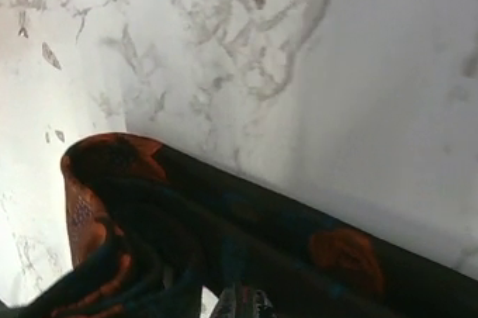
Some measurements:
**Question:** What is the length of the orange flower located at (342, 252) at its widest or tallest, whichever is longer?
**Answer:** I make the orange flower located at (342, 252) about 0.8 inches.

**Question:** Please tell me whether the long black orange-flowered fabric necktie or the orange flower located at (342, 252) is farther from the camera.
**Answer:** The long black orange-flowered fabric necktie is the more distant one.

